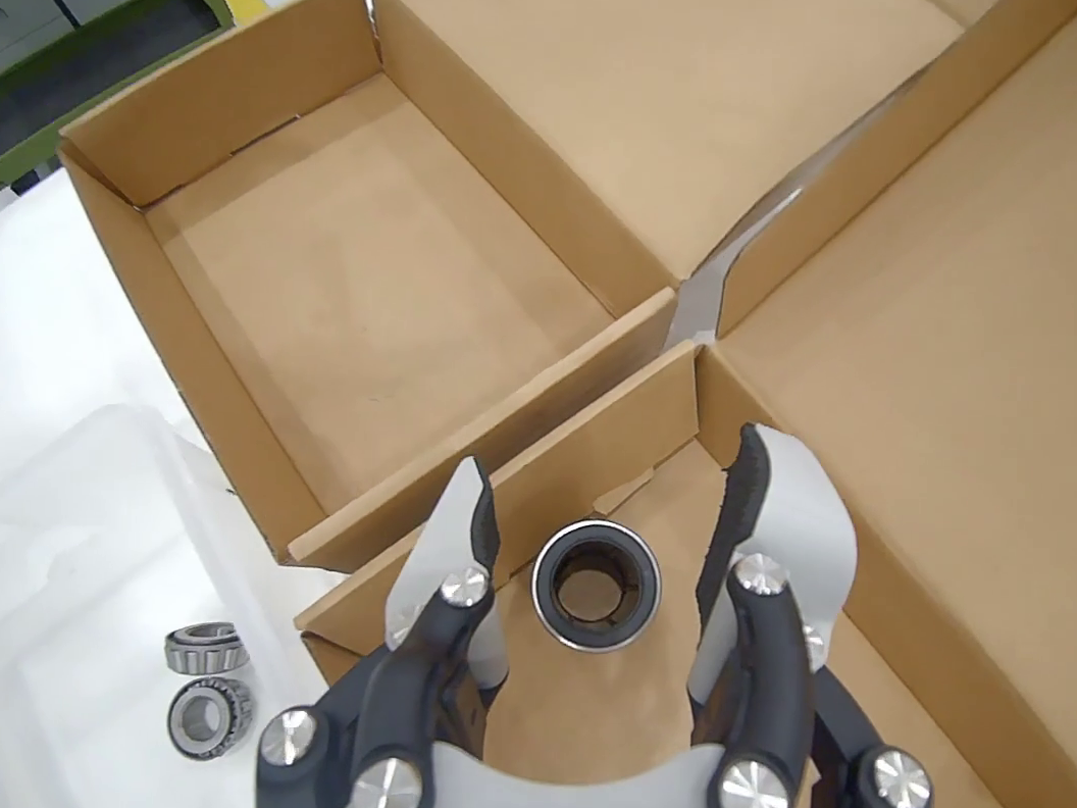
Question: To check whether a tray fits between them, you run a ruler from the dark cylindrical bearing at 606,548 toward the hollow bearing at 207,649. Which way in the picture does it point, right or left?
Answer: left

Question: If the picture were rotated 270 degrees clockwise, would the dark cylindrical bearing at 606,548 appear above or below the hollow bearing at 207,649?
Answer: above

